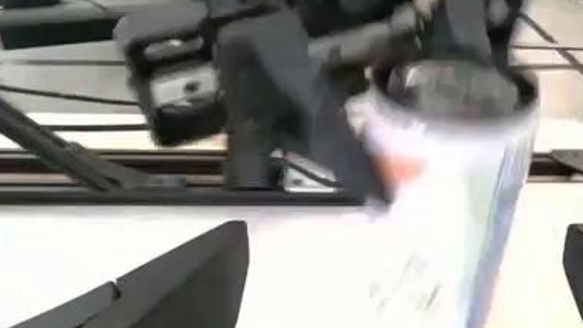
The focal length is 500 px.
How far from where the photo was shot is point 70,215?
49.3 cm

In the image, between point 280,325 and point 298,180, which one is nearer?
point 280,325

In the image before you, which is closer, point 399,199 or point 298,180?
point 399,199

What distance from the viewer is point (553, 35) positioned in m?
3.074

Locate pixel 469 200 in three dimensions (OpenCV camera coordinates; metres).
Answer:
(0.057, 0.012, 0.151)

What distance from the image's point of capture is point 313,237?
458 mm

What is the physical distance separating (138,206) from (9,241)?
0.350ft

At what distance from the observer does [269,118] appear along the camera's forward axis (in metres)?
0.202

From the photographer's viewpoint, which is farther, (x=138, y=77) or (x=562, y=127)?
(x=562, y=127)

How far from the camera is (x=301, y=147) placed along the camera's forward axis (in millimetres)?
204

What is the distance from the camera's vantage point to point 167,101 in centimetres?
19.7

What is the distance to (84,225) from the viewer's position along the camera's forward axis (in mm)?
483

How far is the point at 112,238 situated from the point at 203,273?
411mm

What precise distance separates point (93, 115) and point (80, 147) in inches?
5.95

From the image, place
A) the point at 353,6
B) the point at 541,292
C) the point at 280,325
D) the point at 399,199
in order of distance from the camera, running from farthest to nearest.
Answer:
the point at 280,325, the point at 541,292, the point at 353,6, the point at 399,199

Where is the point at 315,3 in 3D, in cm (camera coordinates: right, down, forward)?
(1.1, -7.1, 21.6)

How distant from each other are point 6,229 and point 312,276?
0.920 feet

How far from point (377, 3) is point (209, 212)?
1.040 ft

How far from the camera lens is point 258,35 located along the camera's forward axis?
0.187 meters

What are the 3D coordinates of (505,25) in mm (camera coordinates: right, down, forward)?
(107, -69, 231)

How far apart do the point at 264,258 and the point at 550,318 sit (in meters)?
0.235

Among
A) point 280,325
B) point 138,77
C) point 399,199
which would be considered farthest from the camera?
point 280,325

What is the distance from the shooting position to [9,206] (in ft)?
1.662
